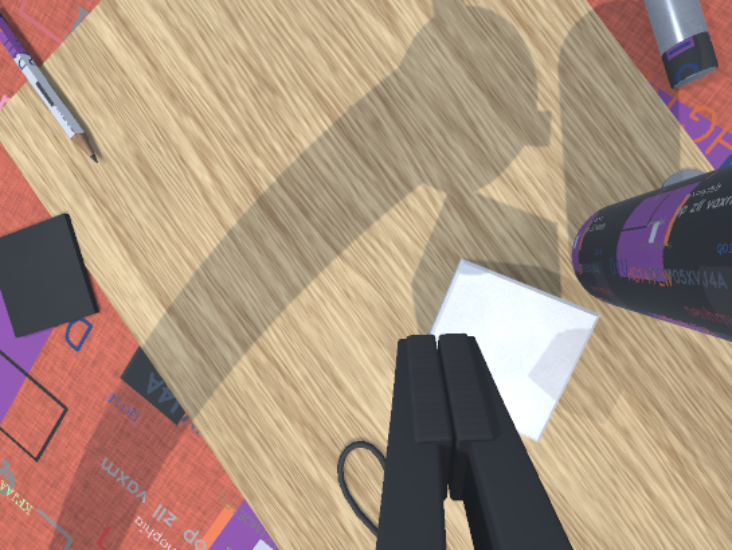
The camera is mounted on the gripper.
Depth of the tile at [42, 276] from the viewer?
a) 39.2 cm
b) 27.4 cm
b
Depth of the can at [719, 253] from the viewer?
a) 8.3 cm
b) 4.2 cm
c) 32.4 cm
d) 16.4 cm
a
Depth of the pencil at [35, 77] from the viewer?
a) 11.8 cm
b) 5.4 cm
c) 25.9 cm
c
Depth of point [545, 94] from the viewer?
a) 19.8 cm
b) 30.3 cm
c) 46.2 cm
a
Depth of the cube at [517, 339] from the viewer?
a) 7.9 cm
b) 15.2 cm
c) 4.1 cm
b
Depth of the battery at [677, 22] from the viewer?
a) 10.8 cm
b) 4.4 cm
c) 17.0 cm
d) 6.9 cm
c
